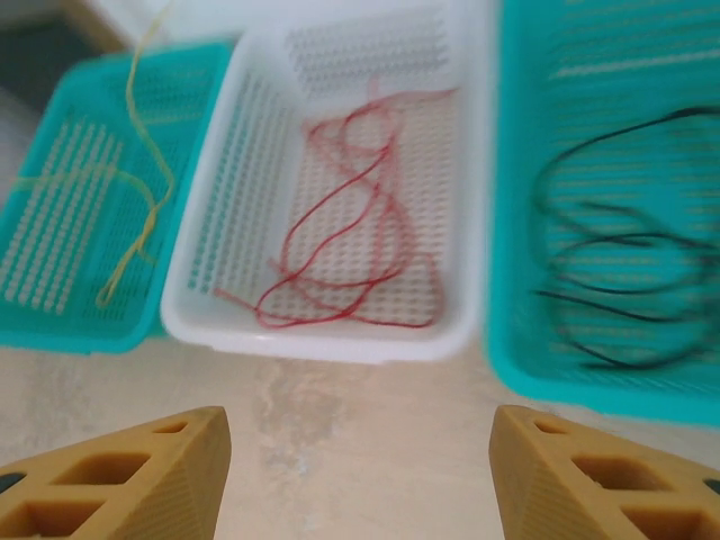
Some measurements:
> Is it the spot at (497, 204) or the spot at (88, 379) that's farther from the camera?
a: the spot at (497, 204)
b: the spot at (88, 379)
b
> How far is the spot at (88, 379) located from the spot at (339, 55)?
a: 46 centimeters
b: 80 centimeters
a
> Looking at this photo, what's the depth of the spot at (118, 462)?
a: 10 centimeters
b: 7 centimeters
b
> In terms of distance to the camera, which is greater: the spot at (29, 381) or the spot at (487, 227)?
a: the spot at (29, 381)
b: the spot at (487, 227)
a
> distance from camera to the spot at (628, 102)?
a: 41 centimeters
b: 13 centimeters
c: 24 centimeters
a
> How much distance separates the camera from the spot at (339, 55)?
a: 29 centimeters
b: 78 centimeters
c: 129 centimeters
d: 47 centimeters
d
